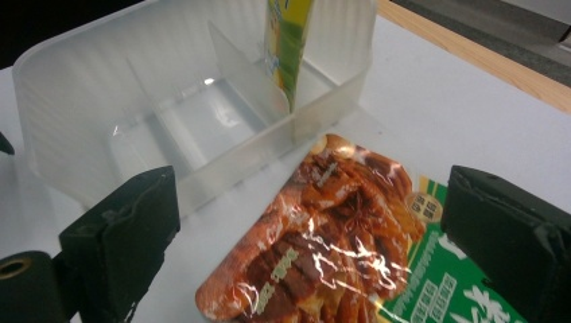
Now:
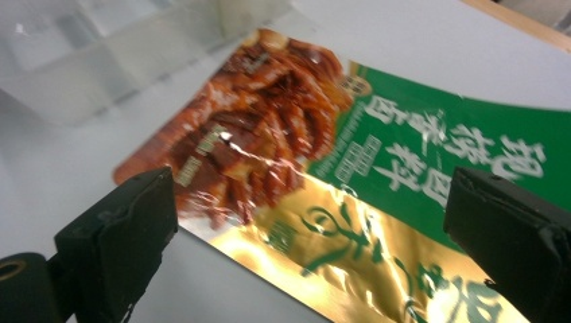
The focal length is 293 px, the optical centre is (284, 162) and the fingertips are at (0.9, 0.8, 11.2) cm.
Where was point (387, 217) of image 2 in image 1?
out of view
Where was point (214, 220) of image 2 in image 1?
out of view
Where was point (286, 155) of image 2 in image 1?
[357, 290]
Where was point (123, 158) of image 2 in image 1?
[205, 278]
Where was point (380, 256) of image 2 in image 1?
out of view
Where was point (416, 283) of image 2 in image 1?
out of view
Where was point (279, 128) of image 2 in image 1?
[350, 257]
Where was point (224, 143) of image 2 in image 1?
[296, 270]
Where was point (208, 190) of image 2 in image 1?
[281, 320]
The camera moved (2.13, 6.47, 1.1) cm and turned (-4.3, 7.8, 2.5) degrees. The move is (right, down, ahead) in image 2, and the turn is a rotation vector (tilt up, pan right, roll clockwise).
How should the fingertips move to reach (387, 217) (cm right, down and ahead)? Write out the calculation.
Same point in image 1: out of view, so can't triangulate
Depth ≈ 15.2 cm
Right of the camera = (x - centre x) · depth / focal length = (387 - 284) · 15.2 / 293 = 5.3 cm
Down from the camera = (y - centre y) · depth / focal length = (217 - 162) · 15.2 / 293 = 2.9 cm
From the fingertips = (right, down, depth) - fingertips = (5.3, 2.9, 15.2) - (0.9, 0.8, 11.2) = (4.4, 2.1, 4.0) cm
Would the fingertips close on that exact spot? no
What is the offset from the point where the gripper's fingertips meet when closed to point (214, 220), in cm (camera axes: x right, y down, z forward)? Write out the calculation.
Same point in image 1: out of view, so can't triangulate
Depth ≈ 15.3 cm
Right of the camera = (x - centre x) · depth / focal length = (214 - 284) · 15.3 / 293 = -3.7 cm
Down from the camera = (y - centre y) · depth / focal length = (220 - 162) · 15.3 / 293 = 3.0 cm
From the fingertips = (right, down, depth) - fingertips = (-3.7, 3.0, 15.3) - (0.9, 0.8, 11.2) = (-4.6, 2.2, 4.1) cm
Would the fingertips close on that exact spot? no
